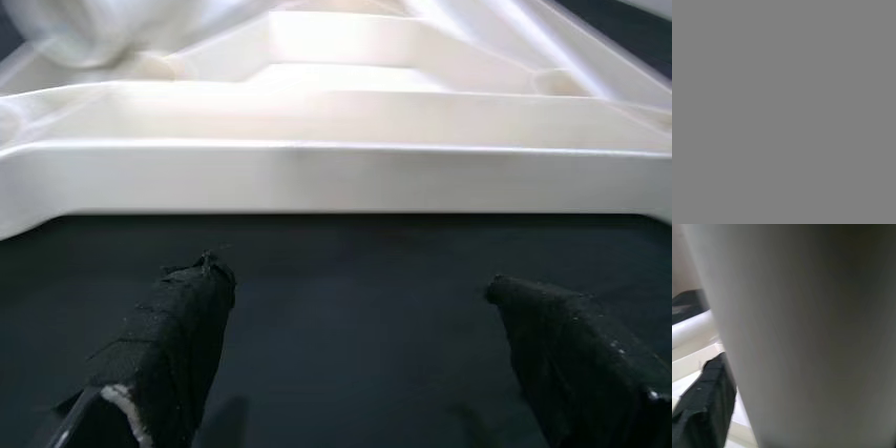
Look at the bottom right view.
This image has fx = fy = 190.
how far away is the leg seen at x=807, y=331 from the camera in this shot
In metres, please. Approximately 0.047 m.
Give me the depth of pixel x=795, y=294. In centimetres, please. Roughly 4.3 cm.
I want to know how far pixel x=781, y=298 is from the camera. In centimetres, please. It's about 4.4 cm away.
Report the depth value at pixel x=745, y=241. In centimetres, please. It's 3.9 cm away.
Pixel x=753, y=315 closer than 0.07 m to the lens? yes
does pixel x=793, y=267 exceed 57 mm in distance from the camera no
